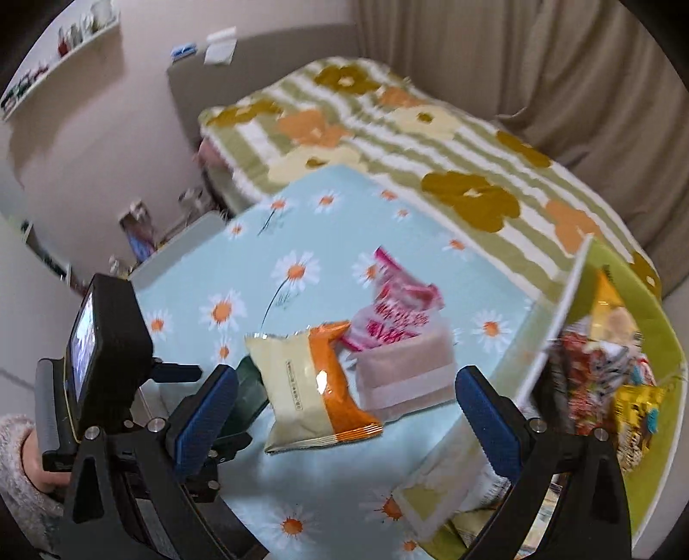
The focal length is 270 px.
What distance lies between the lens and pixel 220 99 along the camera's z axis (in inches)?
33.87

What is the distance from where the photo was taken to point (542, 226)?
591mm

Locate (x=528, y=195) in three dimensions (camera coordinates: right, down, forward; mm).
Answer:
(586, -319, 657)

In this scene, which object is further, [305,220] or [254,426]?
[305,220]

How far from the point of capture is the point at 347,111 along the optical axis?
0.883m

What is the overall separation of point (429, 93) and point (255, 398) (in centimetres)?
167.0

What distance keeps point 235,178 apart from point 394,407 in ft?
2.605

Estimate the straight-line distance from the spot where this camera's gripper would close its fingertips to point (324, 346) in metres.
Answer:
0.089

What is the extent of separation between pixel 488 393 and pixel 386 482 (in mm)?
178

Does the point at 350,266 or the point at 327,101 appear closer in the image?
the point at 350,266

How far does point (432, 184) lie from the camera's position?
25.65 inches

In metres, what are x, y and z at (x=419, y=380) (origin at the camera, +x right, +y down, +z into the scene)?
(0.062, 0.072, 0.209)

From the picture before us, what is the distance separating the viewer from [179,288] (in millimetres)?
309

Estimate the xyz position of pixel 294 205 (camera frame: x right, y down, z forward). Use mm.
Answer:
(-76, -133, 374)

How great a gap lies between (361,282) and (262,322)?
0.401 ft

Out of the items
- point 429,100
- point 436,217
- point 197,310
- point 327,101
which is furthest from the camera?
point 429,100

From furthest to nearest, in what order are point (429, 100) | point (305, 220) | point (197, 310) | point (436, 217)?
1. point (429, 100)
2. point (436, 217)
3. point (305, 220)
4. point (197, 310)

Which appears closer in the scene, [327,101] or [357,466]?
[357,466]

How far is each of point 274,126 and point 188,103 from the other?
56.9 centimetres

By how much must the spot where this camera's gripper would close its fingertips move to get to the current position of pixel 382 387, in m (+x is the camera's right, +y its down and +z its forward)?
(0.030, 0.040, 0.080)

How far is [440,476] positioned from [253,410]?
0.588 ft

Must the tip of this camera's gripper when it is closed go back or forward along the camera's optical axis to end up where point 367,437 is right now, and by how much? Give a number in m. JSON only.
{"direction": "forward", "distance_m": 0.074}

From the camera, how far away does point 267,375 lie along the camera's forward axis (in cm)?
20.4

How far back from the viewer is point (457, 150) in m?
0.771

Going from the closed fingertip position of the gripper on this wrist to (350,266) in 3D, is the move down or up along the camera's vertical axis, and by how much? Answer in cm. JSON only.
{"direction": "up", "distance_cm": 7.0}

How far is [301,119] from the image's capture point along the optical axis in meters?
0.778

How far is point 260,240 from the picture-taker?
34.3 cm
